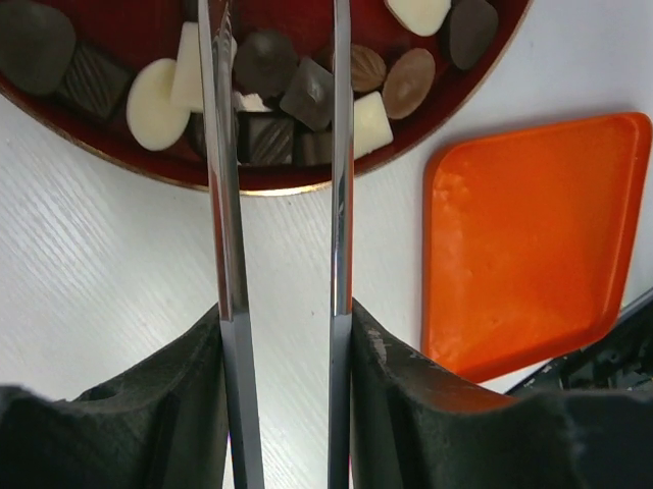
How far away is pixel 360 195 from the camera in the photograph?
0.868 feet

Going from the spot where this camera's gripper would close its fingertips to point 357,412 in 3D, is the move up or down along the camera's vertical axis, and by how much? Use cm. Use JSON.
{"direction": "down", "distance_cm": 1.9}

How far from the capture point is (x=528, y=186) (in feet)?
1.01

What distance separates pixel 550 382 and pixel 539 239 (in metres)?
0.14

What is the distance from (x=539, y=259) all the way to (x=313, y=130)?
0.21 m

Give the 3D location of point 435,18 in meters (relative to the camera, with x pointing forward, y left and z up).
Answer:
(0.224, -0.054, 0.113)

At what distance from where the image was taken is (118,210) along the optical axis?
0.701 ft

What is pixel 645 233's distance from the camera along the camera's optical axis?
38.2cm

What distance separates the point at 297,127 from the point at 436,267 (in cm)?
14.0

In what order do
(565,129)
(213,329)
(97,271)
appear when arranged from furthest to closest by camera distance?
1. (565,129)
2. (97,271)
3. (213,329)

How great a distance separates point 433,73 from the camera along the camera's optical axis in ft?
0.77

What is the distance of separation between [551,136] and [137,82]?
0.26 metres

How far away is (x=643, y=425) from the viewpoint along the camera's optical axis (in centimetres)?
3.5

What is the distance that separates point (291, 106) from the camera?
0.21 meters

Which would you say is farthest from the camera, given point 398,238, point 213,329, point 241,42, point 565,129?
point 565,129

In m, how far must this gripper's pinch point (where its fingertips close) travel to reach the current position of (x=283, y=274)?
0.11

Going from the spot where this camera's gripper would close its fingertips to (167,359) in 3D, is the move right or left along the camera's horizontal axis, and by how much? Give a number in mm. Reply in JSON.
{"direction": "left", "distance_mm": 19}

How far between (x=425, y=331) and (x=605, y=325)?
7.21 inches

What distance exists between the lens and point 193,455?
0.07m

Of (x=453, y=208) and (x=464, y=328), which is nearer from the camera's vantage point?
(x=453, y=208)

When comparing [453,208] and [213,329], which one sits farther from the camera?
[453,208]

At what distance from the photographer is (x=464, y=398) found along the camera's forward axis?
66mm

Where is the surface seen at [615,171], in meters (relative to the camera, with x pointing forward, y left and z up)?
(0.339, -0.212, 0.054)

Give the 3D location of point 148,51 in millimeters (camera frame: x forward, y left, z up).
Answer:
(190, 79, 86)

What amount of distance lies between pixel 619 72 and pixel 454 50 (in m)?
0.15

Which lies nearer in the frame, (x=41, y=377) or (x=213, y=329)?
(x=213, y=329)

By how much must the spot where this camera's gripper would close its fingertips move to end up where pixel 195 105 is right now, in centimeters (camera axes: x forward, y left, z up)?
(4.2, 4.5, 8.0)
